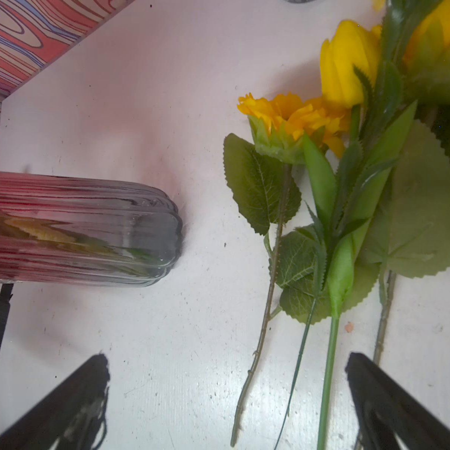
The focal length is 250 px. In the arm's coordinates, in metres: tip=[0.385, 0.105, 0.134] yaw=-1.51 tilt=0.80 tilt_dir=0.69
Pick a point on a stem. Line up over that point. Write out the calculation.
Stem: pixel (242, 397)
Where the gripper would land: (299, 323)
Offset right in the picture ~ -0.064 m
Offset up in the picture ~ -0.072 m
Picture right, in the arm's axes = (cos(yaw), sin(yaw)) = (cos(-1.51), sin(-1.51)) = (0.061, -0.998)
Picture up, in the arm's axes = (-sin(yaw), cos(yaw)) = (0.998, 0.061)
Move = offset right * picture right + offset up * picture up = -0.064 * (0.061, -0.998) + (-0.072) * (0.998, 0.061) = (-0.076, 0.059) m
Target = tip + move = (0.385, 0.105) + (-0.076, 0.059) = (0.309, 0.164) m
Length of the move = sqrt((-0.076)**2 + 0.059**2) = 0.096 m
Lined up before moving (within 0.02 m)? 0.096 >= 0.02, so no
